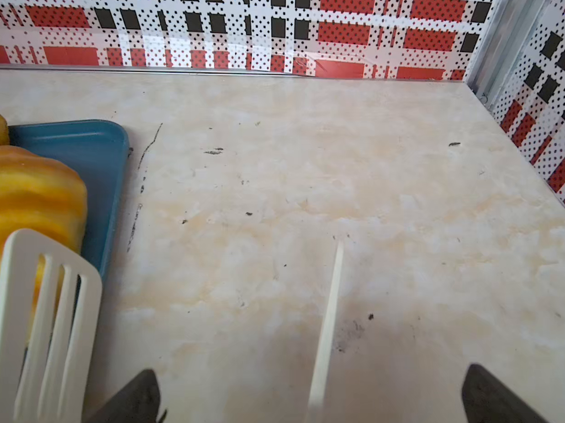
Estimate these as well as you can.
Lateral shift needed to align the end effector with the blue tray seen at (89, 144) (inches)? Positive means right. -7.3
